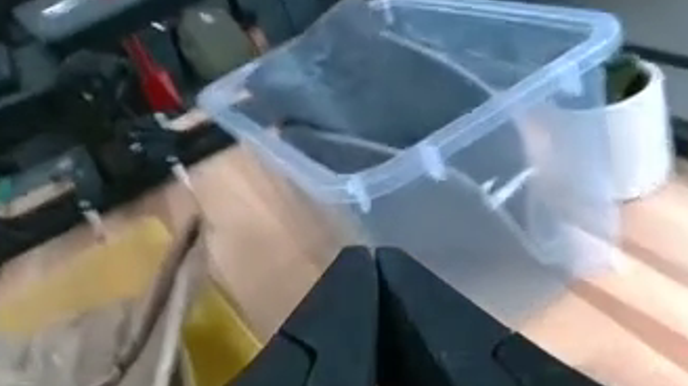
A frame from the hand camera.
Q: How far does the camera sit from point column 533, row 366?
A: 6.9 centimeters.
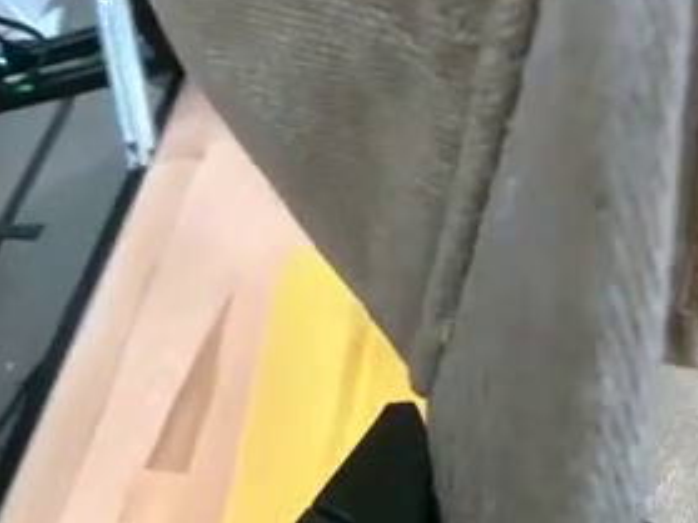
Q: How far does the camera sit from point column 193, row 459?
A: 45.7 centimeters.
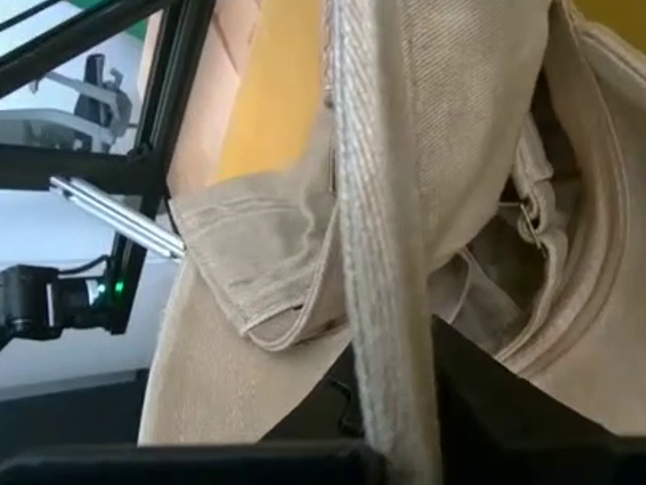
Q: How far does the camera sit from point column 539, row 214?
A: 13.5 centimeters.
